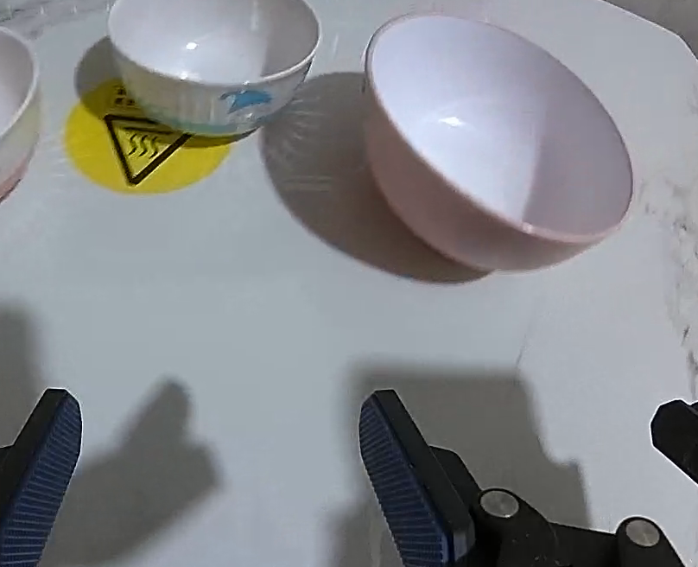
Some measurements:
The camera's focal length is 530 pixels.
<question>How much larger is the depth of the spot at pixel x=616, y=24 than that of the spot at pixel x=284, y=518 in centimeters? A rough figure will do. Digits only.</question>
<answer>34</answer>
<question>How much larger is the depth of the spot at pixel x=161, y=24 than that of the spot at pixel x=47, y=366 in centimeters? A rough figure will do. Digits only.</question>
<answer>7</answer>
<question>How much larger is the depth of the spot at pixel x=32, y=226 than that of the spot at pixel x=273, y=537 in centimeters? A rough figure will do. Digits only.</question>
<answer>3</answer>
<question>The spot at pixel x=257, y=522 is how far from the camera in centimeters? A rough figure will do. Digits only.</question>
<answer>20</answer>
